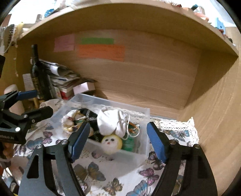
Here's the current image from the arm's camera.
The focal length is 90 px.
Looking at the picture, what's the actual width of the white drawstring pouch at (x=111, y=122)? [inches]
Approximately 3.1 in.
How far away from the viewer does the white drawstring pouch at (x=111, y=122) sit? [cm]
Approximately 22.5 cm.
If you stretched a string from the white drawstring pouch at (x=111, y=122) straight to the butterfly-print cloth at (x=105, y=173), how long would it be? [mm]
Approximately 132 mm.
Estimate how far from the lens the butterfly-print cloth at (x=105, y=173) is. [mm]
Approximately 168 mm.
